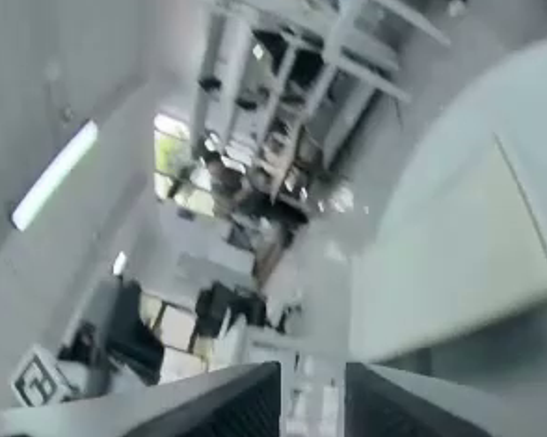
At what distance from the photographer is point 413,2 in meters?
2.311

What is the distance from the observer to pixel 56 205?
2946mm

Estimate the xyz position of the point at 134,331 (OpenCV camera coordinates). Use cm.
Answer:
(-18.1, 14.3, 33.5)

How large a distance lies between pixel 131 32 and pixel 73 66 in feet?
3.305

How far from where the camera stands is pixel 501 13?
1.124m

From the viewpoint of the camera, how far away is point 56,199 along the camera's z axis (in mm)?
2916

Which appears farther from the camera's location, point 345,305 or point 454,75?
point 345,305

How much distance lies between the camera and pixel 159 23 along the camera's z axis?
2.955 meters

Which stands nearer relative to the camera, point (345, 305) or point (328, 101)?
point (345, 305)

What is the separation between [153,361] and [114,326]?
0.077 metres

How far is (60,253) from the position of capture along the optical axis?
333.2cm

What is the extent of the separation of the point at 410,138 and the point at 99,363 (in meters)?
2.150

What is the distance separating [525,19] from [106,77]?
3.883 metres

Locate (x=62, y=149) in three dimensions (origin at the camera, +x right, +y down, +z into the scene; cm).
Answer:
(-183.6, -59.4, 216.5)

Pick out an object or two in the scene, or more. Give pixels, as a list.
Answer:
- box (458, 246)
- drawer (514, 357)

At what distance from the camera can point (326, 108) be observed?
12.154ft

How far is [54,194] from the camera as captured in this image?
9.313 feet
